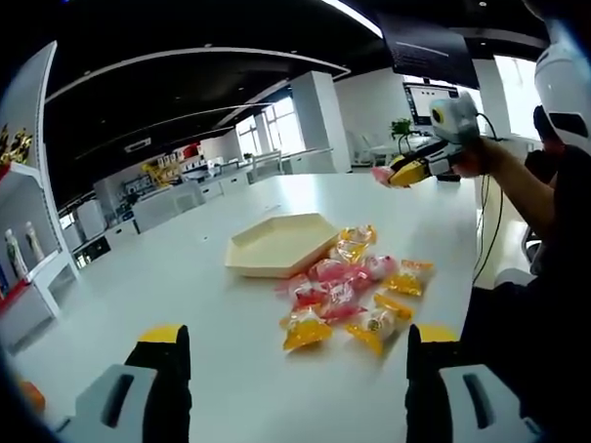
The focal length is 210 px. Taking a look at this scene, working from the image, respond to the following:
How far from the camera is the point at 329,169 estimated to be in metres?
3.939

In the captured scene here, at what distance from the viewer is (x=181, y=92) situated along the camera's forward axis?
116.78 inches

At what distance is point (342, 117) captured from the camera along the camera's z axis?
4.512 metres

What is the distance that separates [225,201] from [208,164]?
5.431 metres

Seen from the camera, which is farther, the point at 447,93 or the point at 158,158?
the point at 158,158

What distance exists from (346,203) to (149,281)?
543 millimetres

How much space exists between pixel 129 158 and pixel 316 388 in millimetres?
7266

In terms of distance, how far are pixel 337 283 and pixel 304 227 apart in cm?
21.3

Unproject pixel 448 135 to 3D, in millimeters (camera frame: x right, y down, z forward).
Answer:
(230, -132, 227)

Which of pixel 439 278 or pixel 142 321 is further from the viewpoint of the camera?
pixel 142 321

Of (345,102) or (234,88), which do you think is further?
(345,102)

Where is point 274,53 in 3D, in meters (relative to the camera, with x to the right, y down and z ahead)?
(-0.346, -2.747, 2.515)

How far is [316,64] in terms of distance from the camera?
3.402 metres

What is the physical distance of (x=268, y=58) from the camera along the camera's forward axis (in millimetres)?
2783

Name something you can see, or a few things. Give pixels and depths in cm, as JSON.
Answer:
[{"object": "white table", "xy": [175, 271], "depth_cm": 39.5}, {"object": "bowl", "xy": [278, 244], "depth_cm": 40.0}]

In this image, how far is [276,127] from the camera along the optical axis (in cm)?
513.5

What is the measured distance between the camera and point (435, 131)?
265mm

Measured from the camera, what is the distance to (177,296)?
306 millimetres
